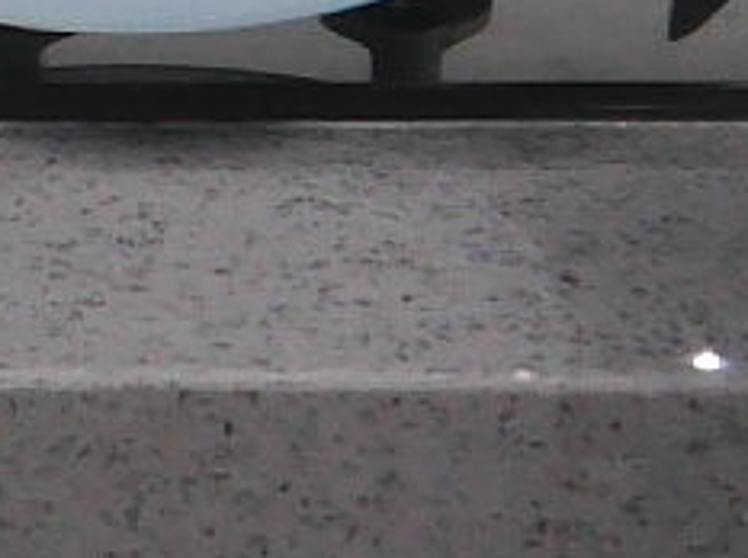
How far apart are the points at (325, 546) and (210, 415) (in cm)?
3.0
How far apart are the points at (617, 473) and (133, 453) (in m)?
0.073
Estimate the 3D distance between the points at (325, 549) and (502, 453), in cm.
3.1
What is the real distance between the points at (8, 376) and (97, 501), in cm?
2.5
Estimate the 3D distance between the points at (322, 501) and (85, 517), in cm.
3.6
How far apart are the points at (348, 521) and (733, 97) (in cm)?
12.7
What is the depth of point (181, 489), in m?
0.240
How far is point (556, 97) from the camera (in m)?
0.309
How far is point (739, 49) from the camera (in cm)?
47.3
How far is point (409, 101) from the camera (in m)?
0.310
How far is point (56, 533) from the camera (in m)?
0.243
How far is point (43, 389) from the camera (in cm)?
23.4
